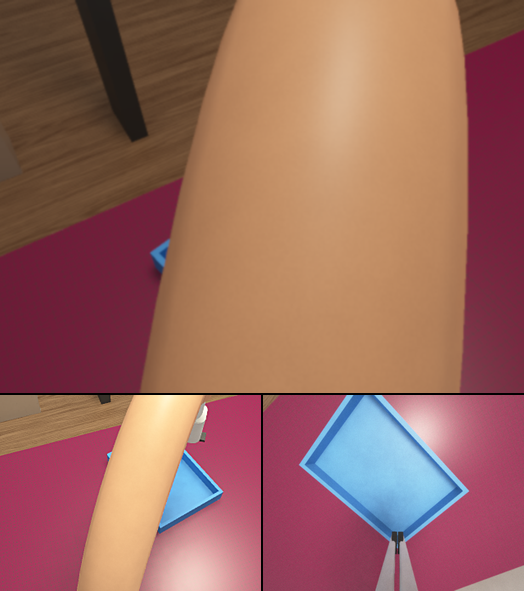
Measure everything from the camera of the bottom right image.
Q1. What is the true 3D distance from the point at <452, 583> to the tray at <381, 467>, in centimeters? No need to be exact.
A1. 37 cm

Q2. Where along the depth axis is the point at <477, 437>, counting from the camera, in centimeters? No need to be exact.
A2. 24 cm

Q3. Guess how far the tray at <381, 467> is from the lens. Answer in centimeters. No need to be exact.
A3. 27 cm

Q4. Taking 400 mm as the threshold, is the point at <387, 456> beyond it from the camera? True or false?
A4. false

